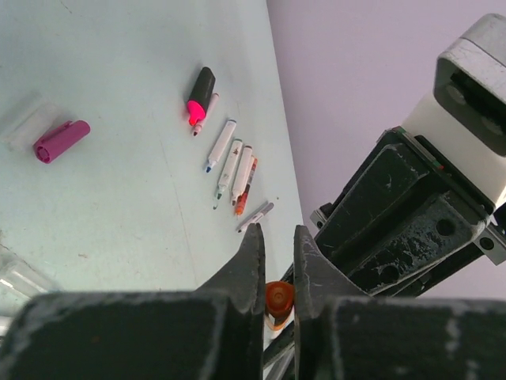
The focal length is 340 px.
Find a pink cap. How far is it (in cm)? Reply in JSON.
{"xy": [55, 142], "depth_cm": 21.6}
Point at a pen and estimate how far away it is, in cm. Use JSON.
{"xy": [228, 130], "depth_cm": 45.3}
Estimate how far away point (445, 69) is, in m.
0.125
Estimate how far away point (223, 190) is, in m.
0.420
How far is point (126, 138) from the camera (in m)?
0.288
